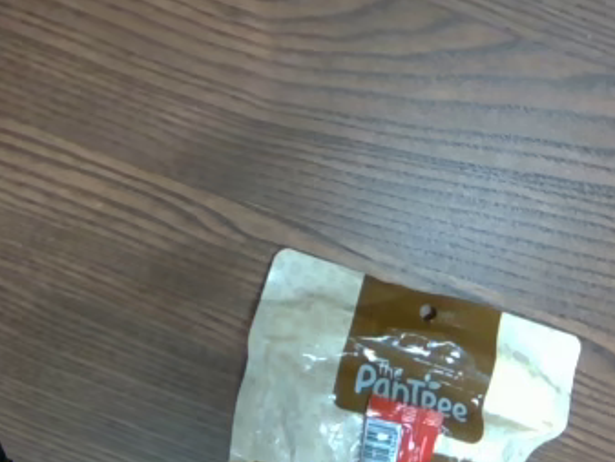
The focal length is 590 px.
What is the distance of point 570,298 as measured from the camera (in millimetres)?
285

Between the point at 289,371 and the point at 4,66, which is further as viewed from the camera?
the point at 4,66

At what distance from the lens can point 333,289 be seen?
0.918 ft

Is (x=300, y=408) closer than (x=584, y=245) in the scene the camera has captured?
Yes

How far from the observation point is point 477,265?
28.6 centimetres

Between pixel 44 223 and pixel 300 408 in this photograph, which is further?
pixel 44 223

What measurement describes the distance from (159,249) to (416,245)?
125mm

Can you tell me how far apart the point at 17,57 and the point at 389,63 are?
180mm

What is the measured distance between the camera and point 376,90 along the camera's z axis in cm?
28.9

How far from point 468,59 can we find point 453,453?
185 millimetres

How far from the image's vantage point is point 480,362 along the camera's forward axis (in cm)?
26.9

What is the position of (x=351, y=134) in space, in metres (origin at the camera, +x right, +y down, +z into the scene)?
(0.021, -0.046, 0.289)

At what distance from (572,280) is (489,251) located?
4.3cm

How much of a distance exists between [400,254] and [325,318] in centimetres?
4.9

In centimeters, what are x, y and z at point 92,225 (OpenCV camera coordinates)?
(-10.4, -0.2, 29.0)

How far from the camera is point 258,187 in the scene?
289 mm

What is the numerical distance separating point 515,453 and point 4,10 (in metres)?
0.32

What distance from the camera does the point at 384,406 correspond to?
0.26 metres

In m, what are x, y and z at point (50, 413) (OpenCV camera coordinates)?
(-0.127, 0.090, 0.288)

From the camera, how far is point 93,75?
29.2cm

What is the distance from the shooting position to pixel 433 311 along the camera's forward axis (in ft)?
0.91
